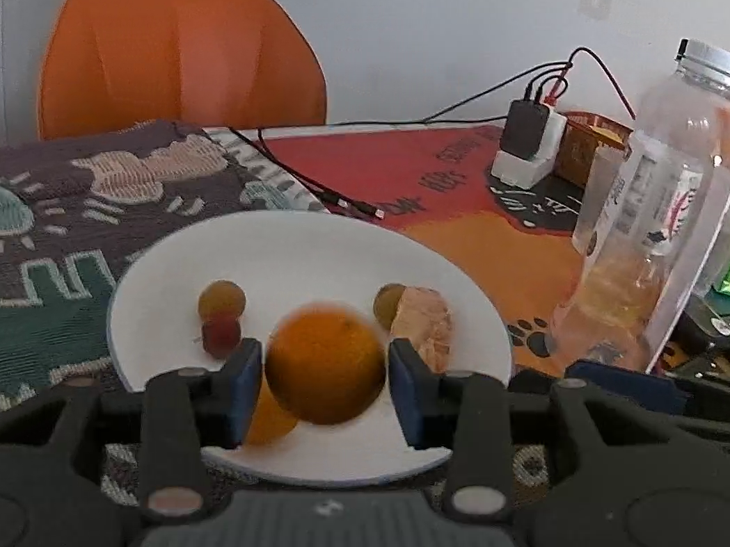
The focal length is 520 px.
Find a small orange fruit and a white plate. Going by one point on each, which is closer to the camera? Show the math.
Small orange fruit: pixel (324, 363), depth ≈ 13.2 cm
White plate: pixel (289, 260), depth ≈ 33.2 cm
Depths: 13.2 < 33.2
Closer to the camera: small orange fruit
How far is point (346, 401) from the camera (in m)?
0.13
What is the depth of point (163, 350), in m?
0.24
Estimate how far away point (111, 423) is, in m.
0.09
